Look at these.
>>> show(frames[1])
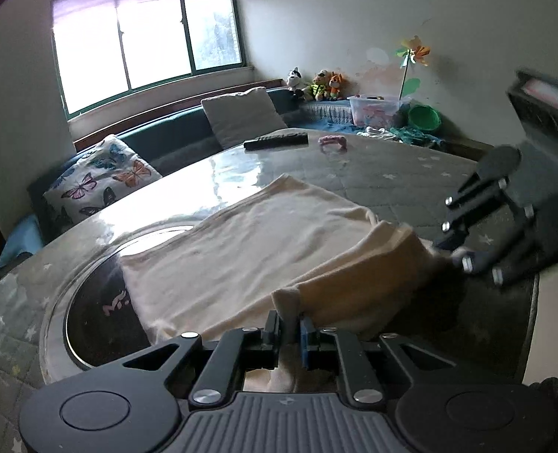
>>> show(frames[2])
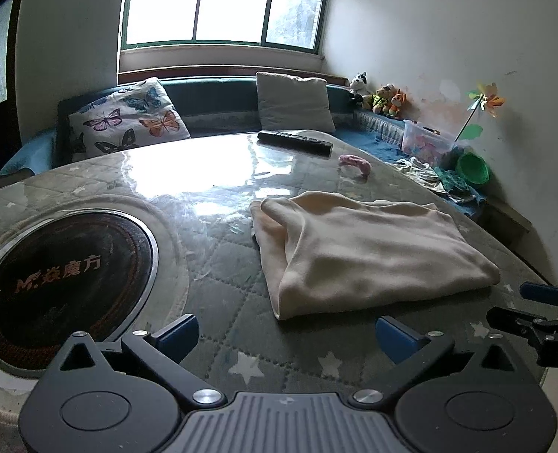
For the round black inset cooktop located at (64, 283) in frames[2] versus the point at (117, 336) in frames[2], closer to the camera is the point at (117, 336) in frames[2].
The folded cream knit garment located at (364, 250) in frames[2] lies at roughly 25.8cm from the camera.
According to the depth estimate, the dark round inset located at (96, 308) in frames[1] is 26.3cm from the camera.
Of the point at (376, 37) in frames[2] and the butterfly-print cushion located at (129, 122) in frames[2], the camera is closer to the butterfly-print cushion located at (129, 122) in frames[2].
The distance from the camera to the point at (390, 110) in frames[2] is 202.1cm.
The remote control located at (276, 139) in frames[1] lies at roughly 68.4cm from the camera.
